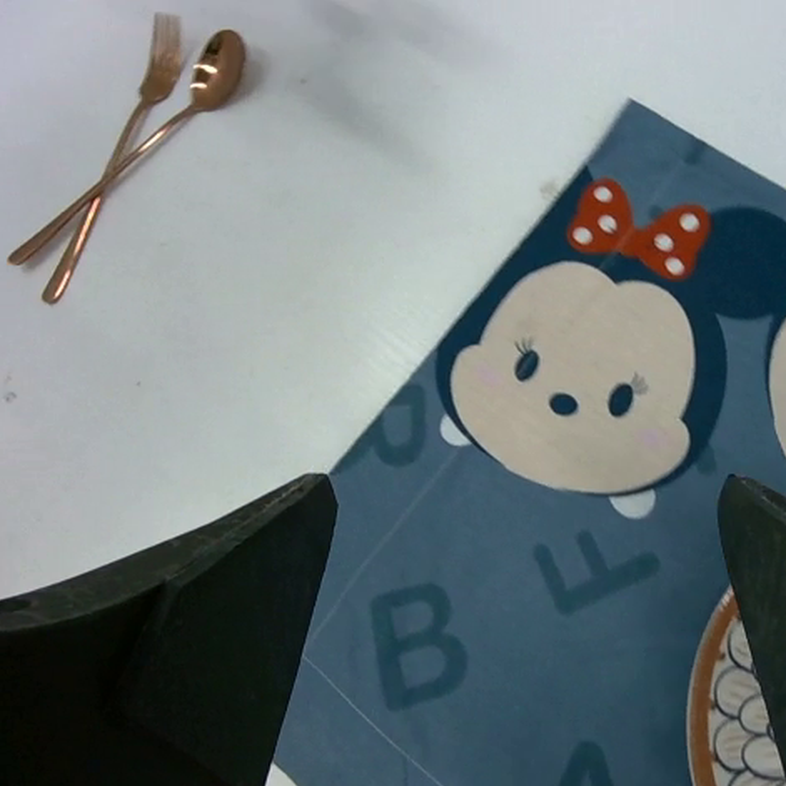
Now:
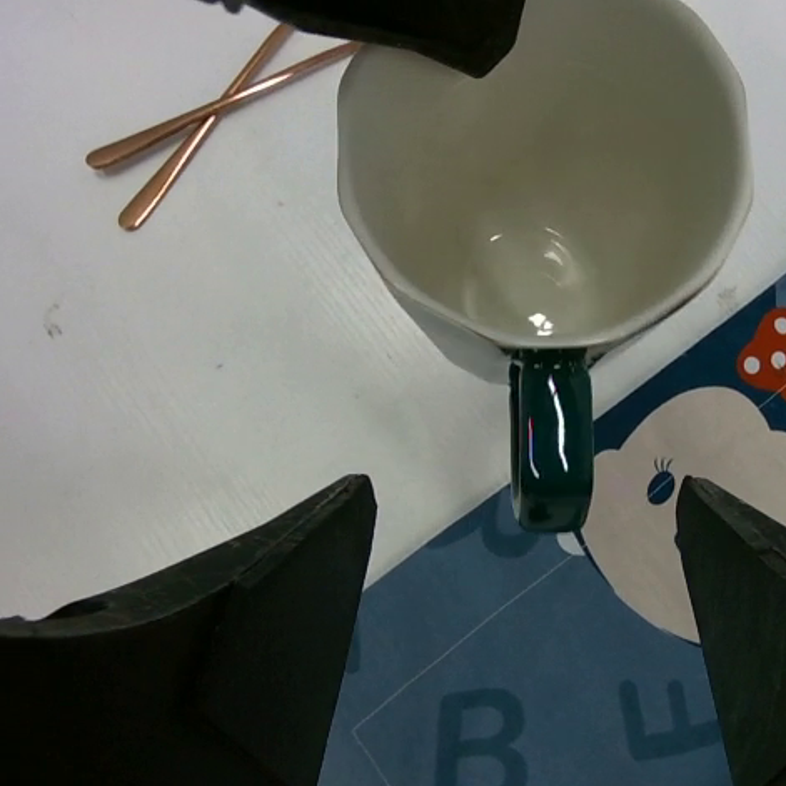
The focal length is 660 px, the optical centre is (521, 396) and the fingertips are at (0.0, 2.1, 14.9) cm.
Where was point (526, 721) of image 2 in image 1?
[453, 606]
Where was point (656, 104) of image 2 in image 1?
out of view
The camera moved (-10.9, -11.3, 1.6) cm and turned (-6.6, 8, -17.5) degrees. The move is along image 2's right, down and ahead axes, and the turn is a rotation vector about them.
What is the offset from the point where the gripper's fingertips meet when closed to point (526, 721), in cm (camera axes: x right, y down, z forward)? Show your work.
In image 1: (453, 606)
Lens distortion: small
With the camera's turn undone = (453, 606) rotated by (6.6, -8, 17.5) degrees = (313, 487)
Shift in y = 487 − 721 = -234 px
Pixels from centre = 487 − 396 = 91 px
Depth = (focal length × move down − pixels from centre × move ahead) ÷ shift = (660 × (-11.3) − 91 × 1.6) ÷ (-234) = (-7458 − 145.6) ÷ (-234) = -7603.6 ÷ (-234) = 32.5 cm
Right of the camera ≈ 0.2 cm
Down from the camera ≈ 16.2 cm
From the fingertips = (right, down, depth) − fingertips = (0.2, 16.2, 32.5) − (0.0, 2.1, 14.9) = (0.2, 14.1, 17.6) cm
Would closing now pinch that exact spot? no
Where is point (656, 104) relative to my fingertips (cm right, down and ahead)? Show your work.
In image 1: out of view, so can't triangulate
Estimated depth ≈ 14.6 cm
Right of the camera = (x − centre x) × depth ÷ focal length = (656 − 521) × 14.6 ÷ 660 = 3.0 cm
Down from the camera = (y − centre y) × depth ÷ focal length = (104 − 396) × 14.6 ÷ 660 = -6.5 cm
From the fingertips = (right, down, depth) − fingertips = (3.0, -6.5, 14.6) − (0.0, 2.1, 14.9) = (3.0, -8.6, -0.3) cm
Would closing now pinch that exact spot? no
